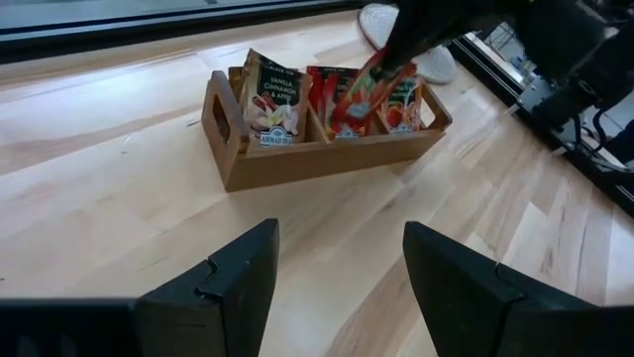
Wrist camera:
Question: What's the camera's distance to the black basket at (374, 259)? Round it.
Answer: The camera can't see the black basket from here.

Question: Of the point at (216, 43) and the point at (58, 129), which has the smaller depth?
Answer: The point at (58, 129).

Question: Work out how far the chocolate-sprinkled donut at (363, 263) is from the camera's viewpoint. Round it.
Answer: I can't spot any chocolate-sprinkled donut.

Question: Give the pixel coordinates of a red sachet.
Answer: (364, 91)

